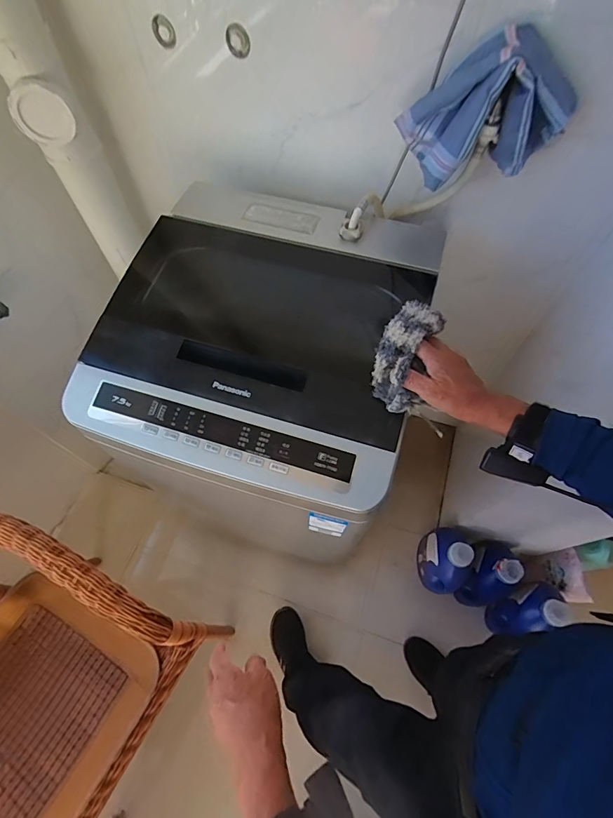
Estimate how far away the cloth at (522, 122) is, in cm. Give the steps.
Edges: (424, 185), (559, 64)
Physical size ≈ 27.7 cm
Apparent size = √((559 − 424)² + (185 − 64)²) = 181 px
Focal length ≈ 390 px
Depth = focal length × physical size / apparent size = 390 × 27.7 / 181 = 59.7 cm
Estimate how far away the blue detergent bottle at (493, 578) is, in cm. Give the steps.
Edges: (501, 542), (473, 607)
Physical size ≈ 20.3 cm
Apparent size = √((501 − 473)² + (607 − 542)²) = 71 px
Depth = focal length × physical size / apparent size = 390 × 20.3 / 71 = 111.5 cm
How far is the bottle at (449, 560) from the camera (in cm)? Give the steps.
Edges: (445, 527), (445, 594)
Physical size ≈ 20.3 cm
Apparent size = 594 − 527 = 67 px
Depth = focal length × physical size / apparent size = 390 × 20.3 / 67 = 118.2 cm
